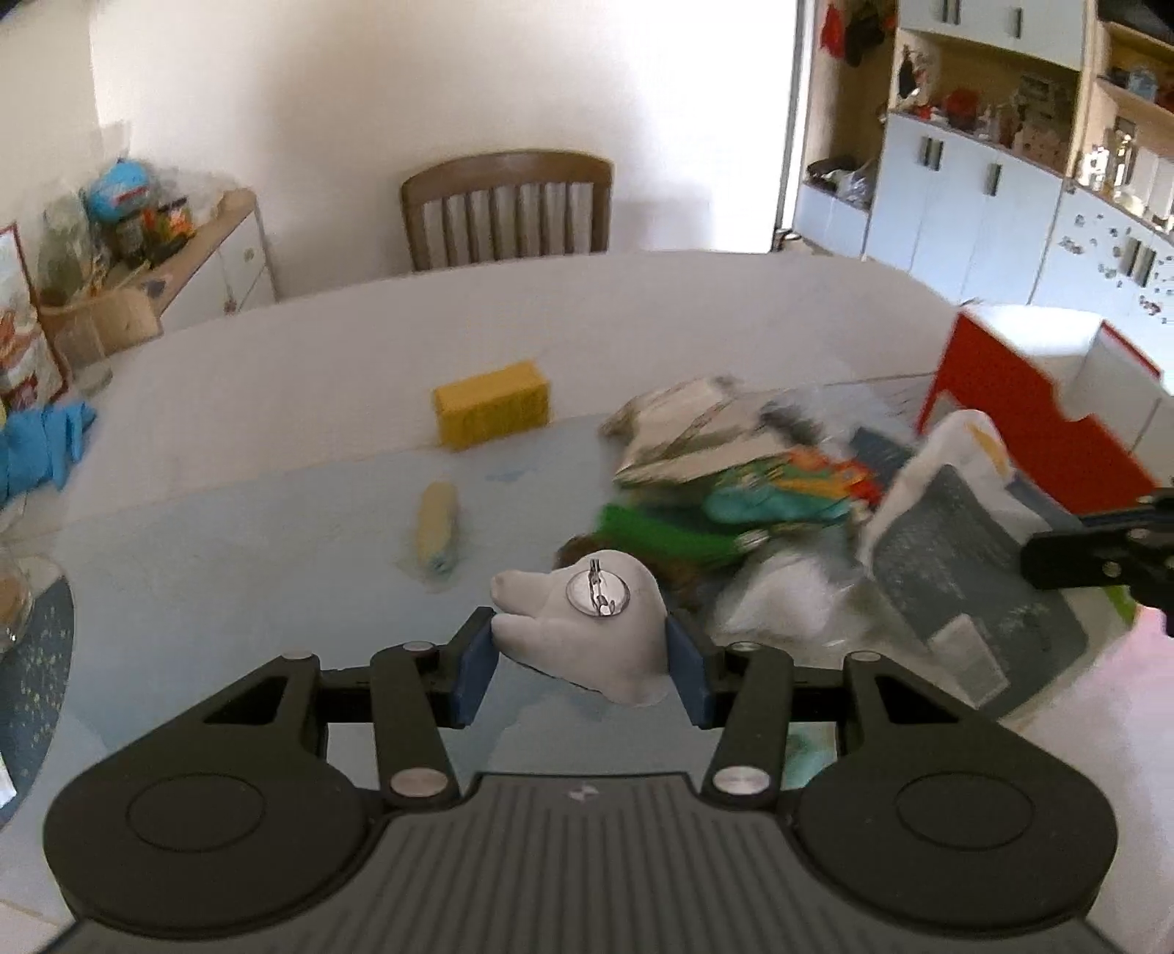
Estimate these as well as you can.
* **distance between the white tooth-shaped brooch near column 588, row 624 and the pale tabletop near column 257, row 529:** 246mm
* **max dimension of the small yellowish roll:** 53mm
* **the yellow sponge block width estimate:** 42mm
* **the small yellowish roll - width:** 24mm
* **longest extent of the yellow sponge block:** 74mm
